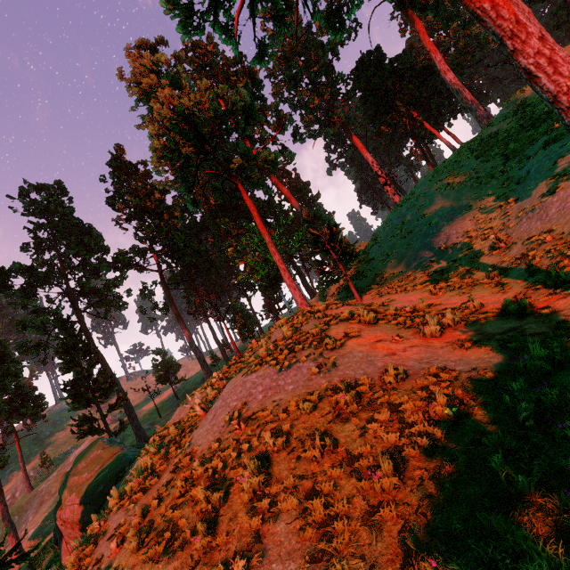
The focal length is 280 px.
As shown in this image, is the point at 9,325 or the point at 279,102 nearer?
the point at 279,102

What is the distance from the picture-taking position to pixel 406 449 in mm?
4176

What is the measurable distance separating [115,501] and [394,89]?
4772cm

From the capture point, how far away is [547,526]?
2529mm

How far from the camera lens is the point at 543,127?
17.2 m

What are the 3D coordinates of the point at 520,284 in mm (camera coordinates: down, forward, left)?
(-15, 9555, -7898)

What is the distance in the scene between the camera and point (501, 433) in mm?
3674

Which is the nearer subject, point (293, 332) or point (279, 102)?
point (293, 332)

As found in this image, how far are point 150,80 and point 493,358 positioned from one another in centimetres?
2251

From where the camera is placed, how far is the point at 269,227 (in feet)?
126

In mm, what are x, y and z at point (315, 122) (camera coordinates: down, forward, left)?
(-22296, 39094, -4215)

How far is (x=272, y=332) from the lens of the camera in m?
15.3

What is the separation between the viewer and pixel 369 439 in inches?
187

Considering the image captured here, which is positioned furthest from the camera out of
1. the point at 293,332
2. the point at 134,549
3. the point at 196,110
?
the point at 196,110

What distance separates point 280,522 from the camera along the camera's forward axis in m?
4.13

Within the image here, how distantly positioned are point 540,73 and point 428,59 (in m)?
64.8

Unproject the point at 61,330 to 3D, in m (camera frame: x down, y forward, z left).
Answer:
(4.73, 29.41, 23.11)

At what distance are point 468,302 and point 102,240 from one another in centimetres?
4406

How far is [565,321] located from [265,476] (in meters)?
6.94

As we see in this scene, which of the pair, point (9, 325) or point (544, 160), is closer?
point (544, 160)

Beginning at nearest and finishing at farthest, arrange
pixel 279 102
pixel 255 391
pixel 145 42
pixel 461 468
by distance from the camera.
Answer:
1. pixel 461 468
2. pixel 255 391
3. pixel 145 42
4. pixel 279 102

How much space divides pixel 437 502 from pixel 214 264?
5032 cm

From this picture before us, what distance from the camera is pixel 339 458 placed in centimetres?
462
